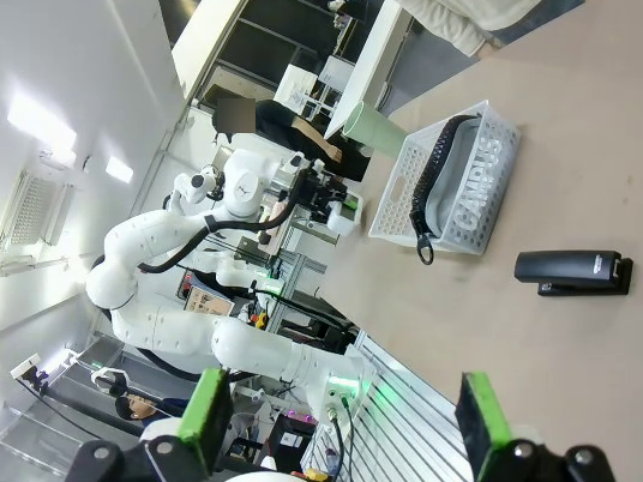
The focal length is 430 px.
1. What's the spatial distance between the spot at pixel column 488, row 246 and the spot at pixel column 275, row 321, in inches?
77.1 inches.
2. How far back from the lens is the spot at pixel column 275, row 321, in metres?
2.399 metres.
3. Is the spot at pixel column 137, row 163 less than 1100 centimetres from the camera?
Yes.
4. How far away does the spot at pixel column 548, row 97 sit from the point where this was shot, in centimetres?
53.1 centimetres.
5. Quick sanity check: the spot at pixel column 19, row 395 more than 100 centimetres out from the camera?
Yes.
